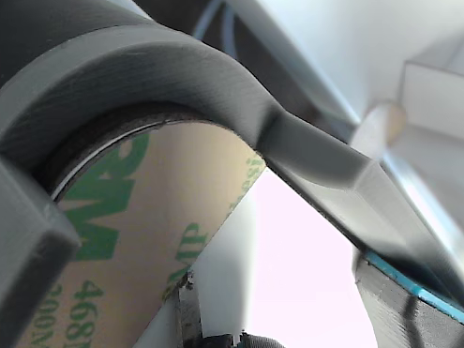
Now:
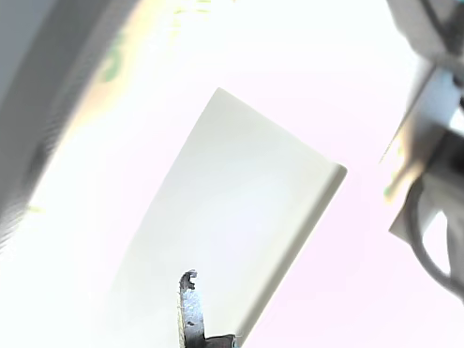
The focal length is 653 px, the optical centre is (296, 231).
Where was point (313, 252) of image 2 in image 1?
out of view
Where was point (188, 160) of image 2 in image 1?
out of view
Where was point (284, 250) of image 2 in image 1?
out of view
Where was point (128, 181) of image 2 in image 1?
out of view
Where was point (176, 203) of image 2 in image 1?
out of view
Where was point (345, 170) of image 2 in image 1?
out of view
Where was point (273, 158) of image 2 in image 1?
out of view
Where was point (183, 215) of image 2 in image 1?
out of view
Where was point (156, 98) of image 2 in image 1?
out of view
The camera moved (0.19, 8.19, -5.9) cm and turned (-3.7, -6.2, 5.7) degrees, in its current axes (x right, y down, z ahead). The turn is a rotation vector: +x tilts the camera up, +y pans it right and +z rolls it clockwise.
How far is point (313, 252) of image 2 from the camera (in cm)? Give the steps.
In image 1: out of view, so can't triangulate
Depth by eye ≈ 25.4 cm
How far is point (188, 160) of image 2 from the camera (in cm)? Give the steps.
In image 1: out of view, so can't triangulate
Depth by eye ≈ 18.9 cm
